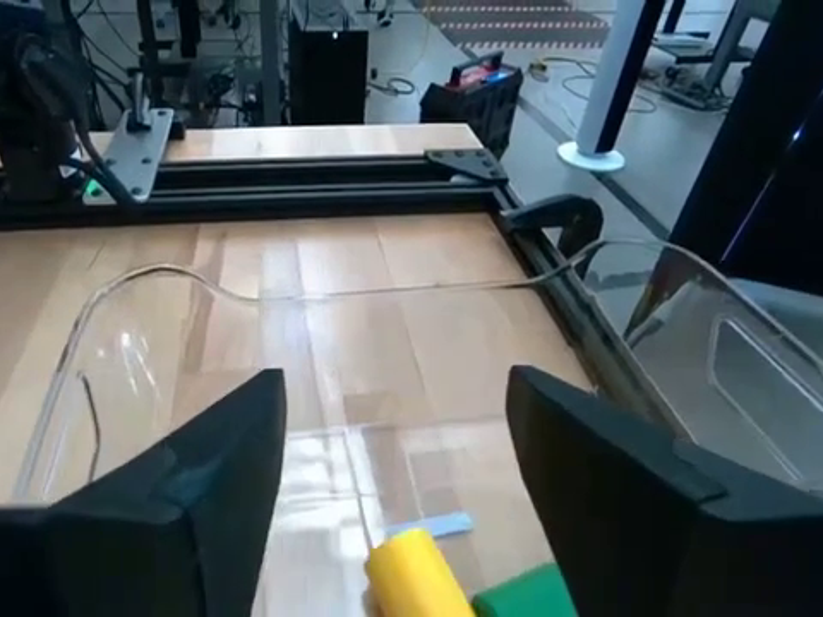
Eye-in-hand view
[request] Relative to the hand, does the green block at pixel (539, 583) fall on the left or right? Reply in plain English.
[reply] To reach the green block at pixel (539, 583), the hand has to go right.
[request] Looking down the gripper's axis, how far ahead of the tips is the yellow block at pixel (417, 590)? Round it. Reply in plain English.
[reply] The along-axis distance from the fingertips to the yellow block at pixel (417, 590) works out to 6 centimetres.
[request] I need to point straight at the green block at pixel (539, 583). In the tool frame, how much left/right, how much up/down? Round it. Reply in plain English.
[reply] Aligning the claw with the green block at pixel (539, 583) in gripper coordinates takes 6 centimetres right and 11 centimetres down.
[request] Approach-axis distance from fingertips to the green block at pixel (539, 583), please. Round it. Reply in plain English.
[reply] Along where the gripper points, the separation between its tips and the green block at pixel (539, 583) is 6 centimetres.
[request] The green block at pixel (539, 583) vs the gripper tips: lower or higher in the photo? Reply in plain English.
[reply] The green block at pixel (539, 583) is lower in the photo.
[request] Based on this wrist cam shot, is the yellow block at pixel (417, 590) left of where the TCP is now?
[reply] no
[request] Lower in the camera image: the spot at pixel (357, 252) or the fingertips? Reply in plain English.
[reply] In the camera image, the fingertips appear lower than the spot at pixel (357, 252).
